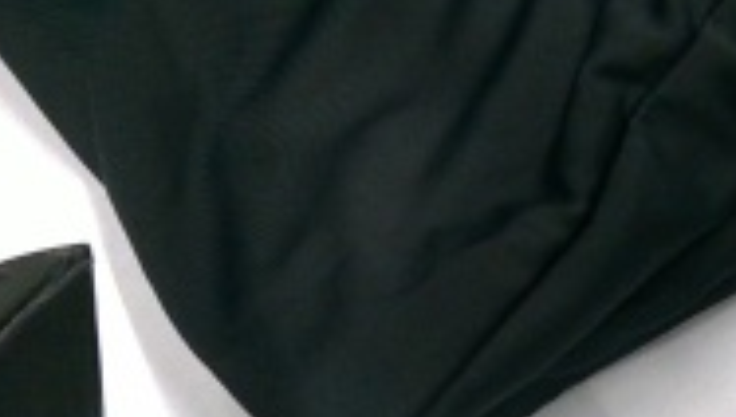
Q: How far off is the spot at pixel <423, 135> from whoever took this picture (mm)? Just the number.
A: 152
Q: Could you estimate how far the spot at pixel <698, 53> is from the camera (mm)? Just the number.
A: 131
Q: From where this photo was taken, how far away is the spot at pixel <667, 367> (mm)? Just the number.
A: 142
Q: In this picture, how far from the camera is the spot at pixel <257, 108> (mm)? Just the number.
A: 170
